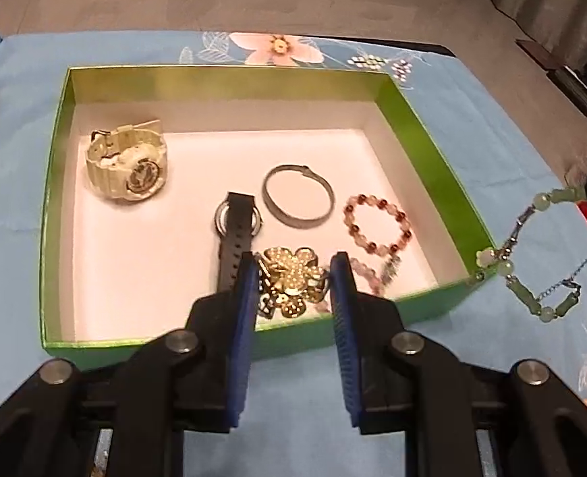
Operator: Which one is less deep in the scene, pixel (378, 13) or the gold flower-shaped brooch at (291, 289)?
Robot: The gold flower-shaped brooch at (291, 289).
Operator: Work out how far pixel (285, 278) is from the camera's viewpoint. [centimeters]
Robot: 12.5 centimeters.
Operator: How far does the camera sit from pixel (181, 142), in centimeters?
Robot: 33.3 centimeters.
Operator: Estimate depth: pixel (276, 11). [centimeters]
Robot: 137.1 centimeters.
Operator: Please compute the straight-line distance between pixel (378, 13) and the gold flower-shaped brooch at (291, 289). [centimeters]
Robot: 179.1 centimeters.
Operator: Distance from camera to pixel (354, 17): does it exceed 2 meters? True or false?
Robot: False.
